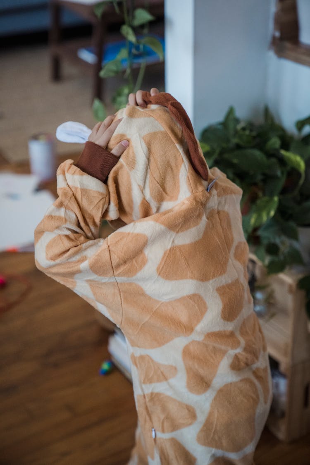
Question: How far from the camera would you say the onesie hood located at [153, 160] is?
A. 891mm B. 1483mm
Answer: B

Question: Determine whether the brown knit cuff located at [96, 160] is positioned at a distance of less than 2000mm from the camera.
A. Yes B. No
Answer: A

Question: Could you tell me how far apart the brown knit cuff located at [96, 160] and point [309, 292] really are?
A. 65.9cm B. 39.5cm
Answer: A

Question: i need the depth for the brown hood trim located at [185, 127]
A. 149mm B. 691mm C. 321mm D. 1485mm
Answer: D

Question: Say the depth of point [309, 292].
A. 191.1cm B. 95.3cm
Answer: A

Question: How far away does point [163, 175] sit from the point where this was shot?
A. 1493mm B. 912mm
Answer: A

